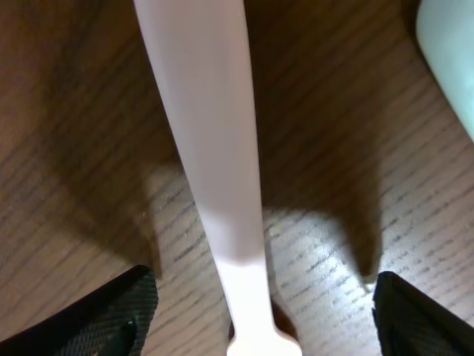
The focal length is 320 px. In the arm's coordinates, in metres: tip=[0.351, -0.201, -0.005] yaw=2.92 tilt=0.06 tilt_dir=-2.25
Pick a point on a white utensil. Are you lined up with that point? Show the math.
White utensil: at (194, 29)
Spot straight below the gripper: (261, 292)
Gap right in the image: about -0.014 m
Gap up in the image: about 0.072 m
Image right, in the arm's axes = (cos(yaw), sin(yaw)) = (cos(2.92), sin(2.92)) = (-0.976, 0.220)
Image up, in the arm's axes = (-sin(yaw), cos(yaw)) = (-0.220, -0.976)
Move = gap right * image right + gap up * image up = -0.014 * (-0.976, 0.220) + 0.072 * (-0.220, -0.976) = (-0.002, -0.073) m
New position = tip + move = (0.351, -0.201) + (-0.002, -0.073) = (0.349, -0.274) m
Length of the move = sqrt((-0.002)^2 + (-0.073)^2) = 0.073 m
Lined up (within 0.02 m)? 0.073 >= 0.02, so no
